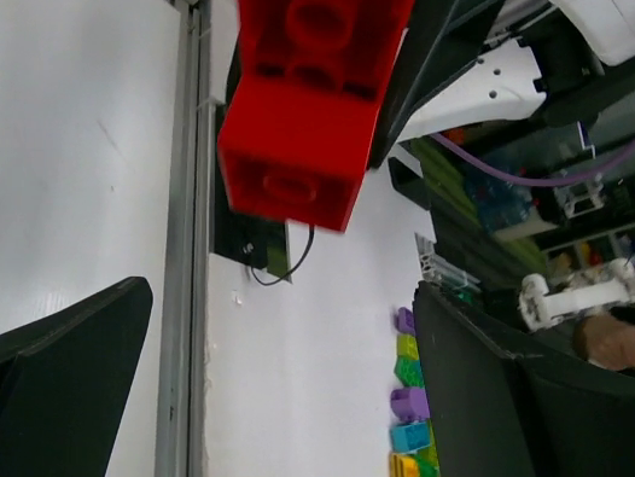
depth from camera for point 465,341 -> From the viewpoint of this photo, point 465,341 is 10.3 cm away.
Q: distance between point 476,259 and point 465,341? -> distance from point 476,259 to point 465,341 is roughly 397.6 cm
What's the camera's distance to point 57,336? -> Point 57,336 sits 9.3 cm from the camera.
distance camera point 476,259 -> Point 476,259 sits 387.6 cm from the camera.
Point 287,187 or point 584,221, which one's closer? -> Weighing point 584,221 against point 287,187 for camera distance, the nearer is point 287,187.
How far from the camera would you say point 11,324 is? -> The depth at point 11,324 is 31.2 cm.
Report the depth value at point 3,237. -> The depth of point 3,237 is 32.5 cm.
